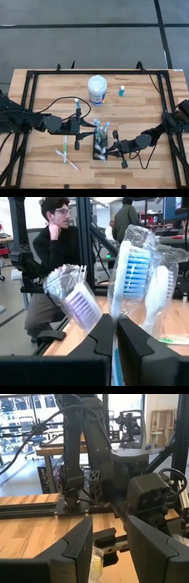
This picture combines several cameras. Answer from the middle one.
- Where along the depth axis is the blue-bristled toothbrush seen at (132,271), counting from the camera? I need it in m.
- Roughly 0.094 meters from the viewpoint.
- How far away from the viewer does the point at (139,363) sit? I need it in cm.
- It's 6.0 centimeters away.
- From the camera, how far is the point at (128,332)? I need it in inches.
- The depth is 3.1 inches.
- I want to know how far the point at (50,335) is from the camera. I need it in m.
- Roughly 0.368 meters from the viewpoint.
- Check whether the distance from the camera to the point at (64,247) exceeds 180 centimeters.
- no
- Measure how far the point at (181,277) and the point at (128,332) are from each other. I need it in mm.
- They're about 667 millimeters apart.
